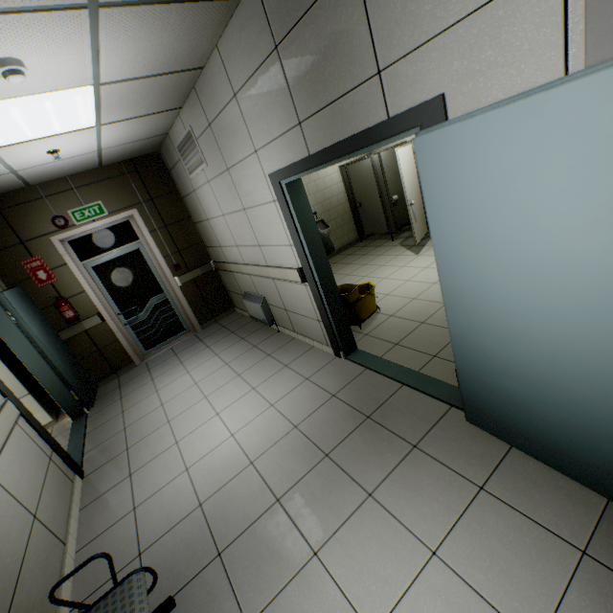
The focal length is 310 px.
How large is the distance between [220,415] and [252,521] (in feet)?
4.74

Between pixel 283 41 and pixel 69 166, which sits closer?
pixel 283 41

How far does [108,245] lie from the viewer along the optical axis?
5.39m

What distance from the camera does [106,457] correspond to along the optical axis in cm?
355

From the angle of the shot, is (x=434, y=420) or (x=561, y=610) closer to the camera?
(x=561, y=610)

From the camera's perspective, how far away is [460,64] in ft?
4.46

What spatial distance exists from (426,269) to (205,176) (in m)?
3.76

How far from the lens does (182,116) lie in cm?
396

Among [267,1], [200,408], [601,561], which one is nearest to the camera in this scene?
[601,561]

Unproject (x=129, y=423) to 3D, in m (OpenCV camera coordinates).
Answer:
(-2.32, 1.54, 4.03)

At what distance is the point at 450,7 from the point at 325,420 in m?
2.87

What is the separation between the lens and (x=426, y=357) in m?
3.20

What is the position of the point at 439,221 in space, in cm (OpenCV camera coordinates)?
(74, -47, 170)

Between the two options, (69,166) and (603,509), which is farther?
(69,166)

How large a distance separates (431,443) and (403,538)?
70 centimetres

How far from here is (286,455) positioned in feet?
8.80

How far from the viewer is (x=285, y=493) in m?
2.36

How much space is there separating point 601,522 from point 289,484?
1.88 m

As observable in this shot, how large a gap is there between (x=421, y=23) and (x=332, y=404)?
9.25 ft

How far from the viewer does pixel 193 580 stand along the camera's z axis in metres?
2.02

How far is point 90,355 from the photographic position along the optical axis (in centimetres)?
534

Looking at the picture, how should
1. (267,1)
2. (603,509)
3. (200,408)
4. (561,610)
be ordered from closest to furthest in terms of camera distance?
(561,610) → (603,509) → (267,1) → (200,408)

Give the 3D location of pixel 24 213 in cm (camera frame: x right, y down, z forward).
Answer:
(-425, -141, 461)
